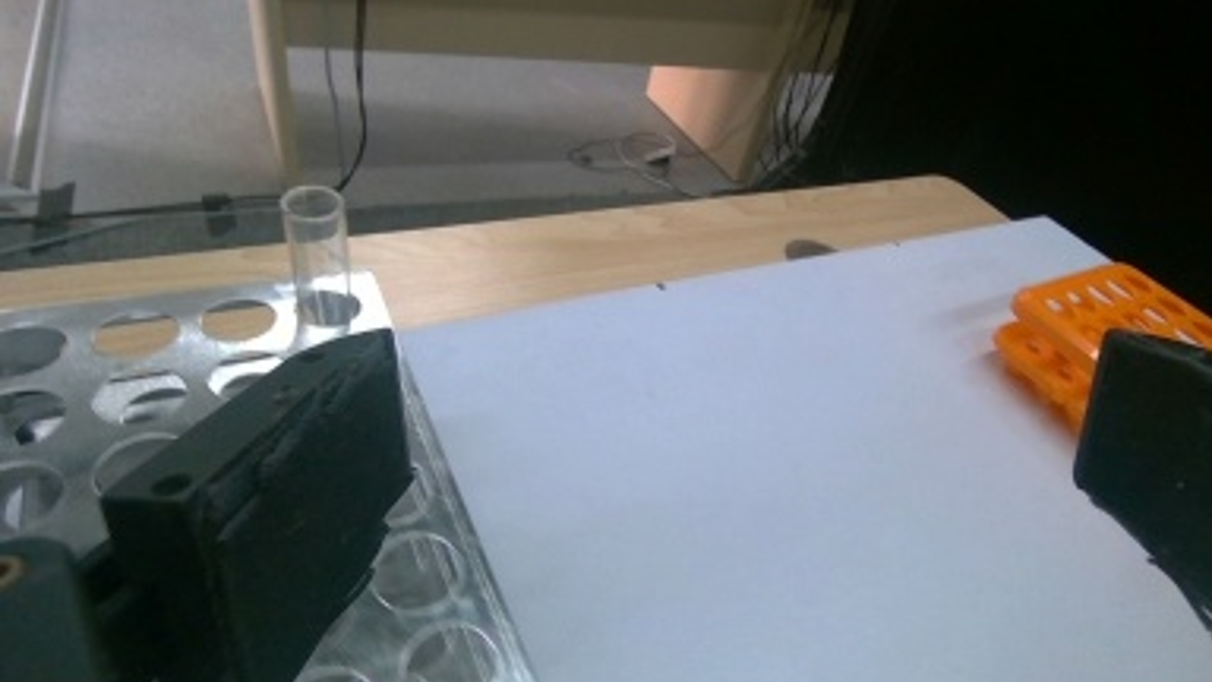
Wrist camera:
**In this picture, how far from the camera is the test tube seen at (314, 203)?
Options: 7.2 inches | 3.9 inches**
7.2 inches

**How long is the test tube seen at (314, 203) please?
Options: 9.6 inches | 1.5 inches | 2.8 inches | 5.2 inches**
1.5 inches

